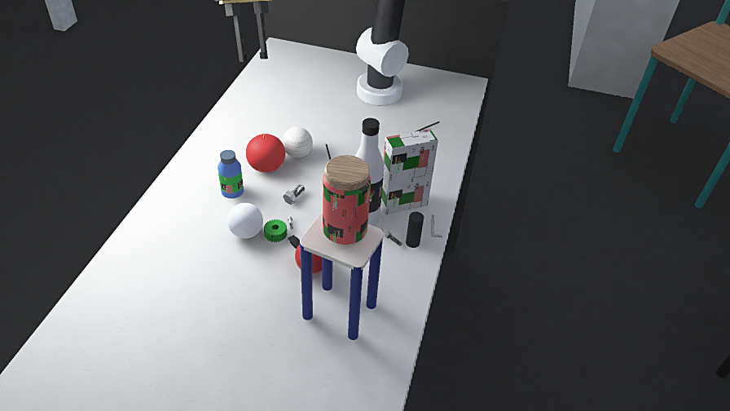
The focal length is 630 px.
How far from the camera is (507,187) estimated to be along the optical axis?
2.362 metres

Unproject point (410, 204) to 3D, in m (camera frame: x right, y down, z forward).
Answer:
(0.091, -0.002, 1.268)

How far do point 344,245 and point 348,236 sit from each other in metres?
0.024

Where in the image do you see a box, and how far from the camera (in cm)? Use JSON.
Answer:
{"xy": [408, 170], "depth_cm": 120.1}

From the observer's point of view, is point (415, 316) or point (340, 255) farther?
point (415, 316)

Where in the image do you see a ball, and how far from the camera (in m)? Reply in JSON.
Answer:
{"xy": [297, 142], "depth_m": 1.332}

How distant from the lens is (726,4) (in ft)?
7.691

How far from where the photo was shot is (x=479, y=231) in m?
2.189

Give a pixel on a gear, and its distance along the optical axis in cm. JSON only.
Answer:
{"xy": [275, 230], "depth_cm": 119.4}

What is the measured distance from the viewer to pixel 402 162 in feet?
3.874

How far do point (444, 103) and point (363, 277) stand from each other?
59.3 centimetres

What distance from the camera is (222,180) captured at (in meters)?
1.248

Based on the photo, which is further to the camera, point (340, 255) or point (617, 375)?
point (617, 375)

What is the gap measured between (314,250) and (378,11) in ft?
2.266

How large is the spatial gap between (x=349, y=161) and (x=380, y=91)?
2.160 feet

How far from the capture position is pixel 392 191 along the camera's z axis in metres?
1.224

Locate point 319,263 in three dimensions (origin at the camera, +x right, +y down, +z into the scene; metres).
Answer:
(-0.080, 0.103, 1.113)

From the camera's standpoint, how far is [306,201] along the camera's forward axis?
1.283 meters

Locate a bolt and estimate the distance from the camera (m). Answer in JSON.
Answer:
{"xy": [293, 194], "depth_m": 1.261}

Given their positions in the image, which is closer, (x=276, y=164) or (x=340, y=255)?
(x=340, y=255)

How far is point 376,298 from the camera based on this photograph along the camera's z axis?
108.4 cm
